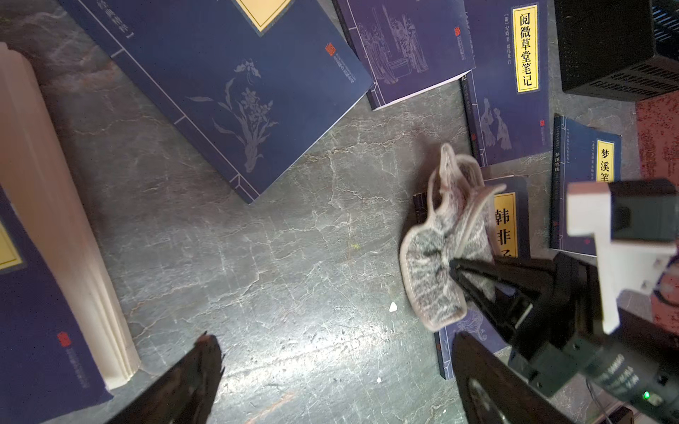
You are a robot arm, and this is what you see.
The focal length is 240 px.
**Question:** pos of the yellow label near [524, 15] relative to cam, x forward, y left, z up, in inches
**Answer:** (11.5, -9.1, 8.9)

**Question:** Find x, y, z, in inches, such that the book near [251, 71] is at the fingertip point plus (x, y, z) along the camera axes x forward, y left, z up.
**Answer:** (3.1, 2.5, 5.7)

